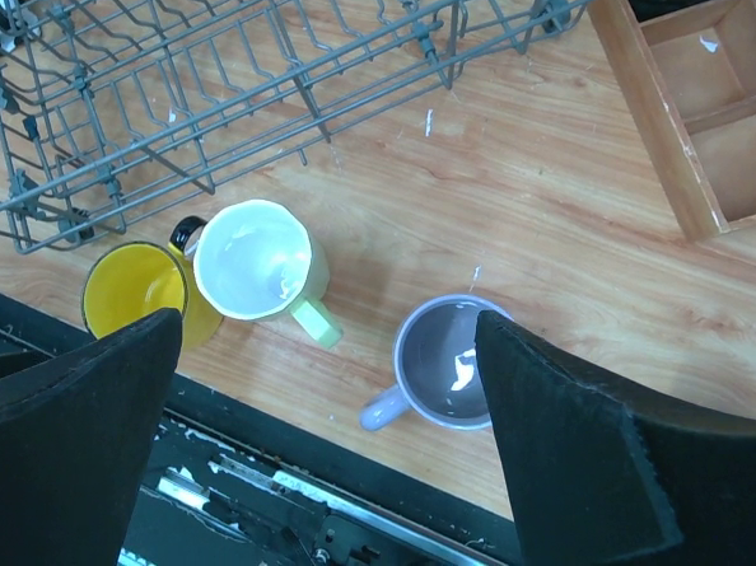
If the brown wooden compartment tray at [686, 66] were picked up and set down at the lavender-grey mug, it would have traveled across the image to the left.
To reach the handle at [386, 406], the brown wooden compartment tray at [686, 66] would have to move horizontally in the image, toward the left.
